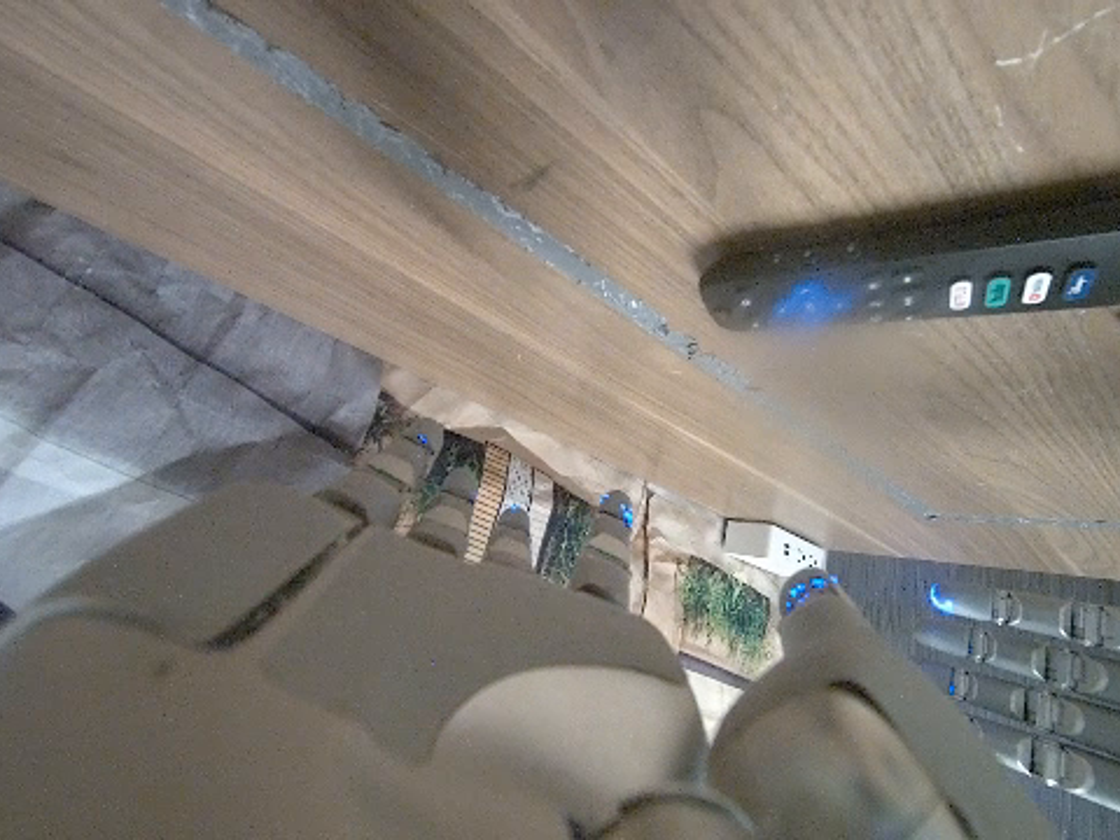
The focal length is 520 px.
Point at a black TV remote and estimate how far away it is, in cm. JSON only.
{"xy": [1069, 257], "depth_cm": 15.4}
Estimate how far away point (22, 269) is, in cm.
33.1
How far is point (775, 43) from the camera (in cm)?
13.7
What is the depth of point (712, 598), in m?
0.693
